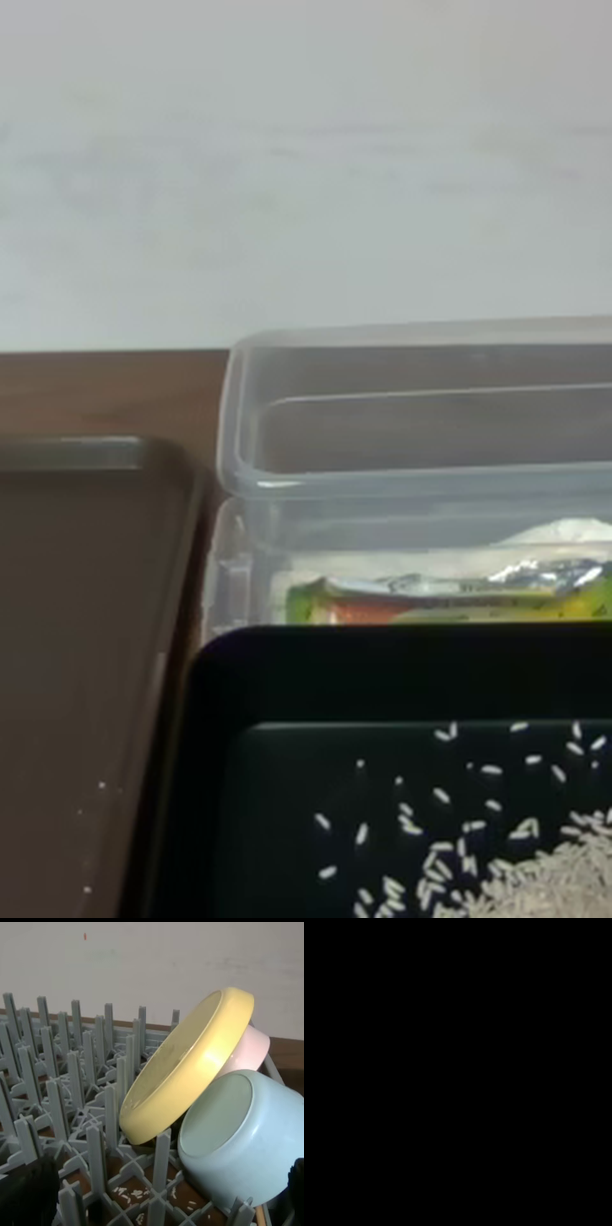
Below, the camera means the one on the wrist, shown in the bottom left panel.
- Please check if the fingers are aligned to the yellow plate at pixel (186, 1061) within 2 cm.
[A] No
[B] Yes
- B
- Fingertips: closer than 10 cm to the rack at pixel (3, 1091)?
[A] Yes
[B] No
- B
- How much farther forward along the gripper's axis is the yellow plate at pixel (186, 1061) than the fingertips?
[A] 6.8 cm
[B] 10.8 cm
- B
